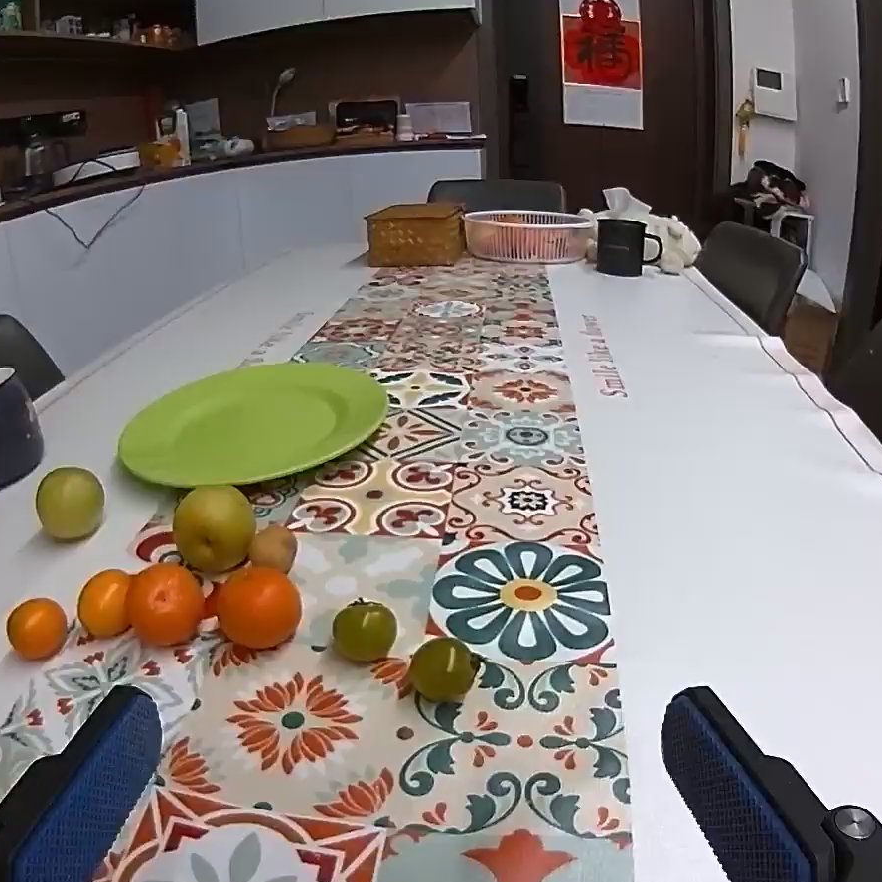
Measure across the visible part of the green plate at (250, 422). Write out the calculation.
Actual size ≈ 21.7 cm
Edges: (118, 456), (385, 392)
Apparent size = √((385 - 118)² + (456 - 392)²) = 275 px
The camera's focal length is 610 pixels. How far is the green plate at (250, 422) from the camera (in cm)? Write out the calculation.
Distance = focal length · actual size / apparent size = 610 · 21.7 / 275 = 48.1 cm
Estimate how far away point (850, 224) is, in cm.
144.5
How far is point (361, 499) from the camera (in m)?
0.40
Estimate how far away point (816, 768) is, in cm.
20.4
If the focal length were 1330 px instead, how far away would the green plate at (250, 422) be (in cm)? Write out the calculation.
Distance = focal length · actual size / apparent size = 1330 · 21.7 / 275 = 104.9 cm
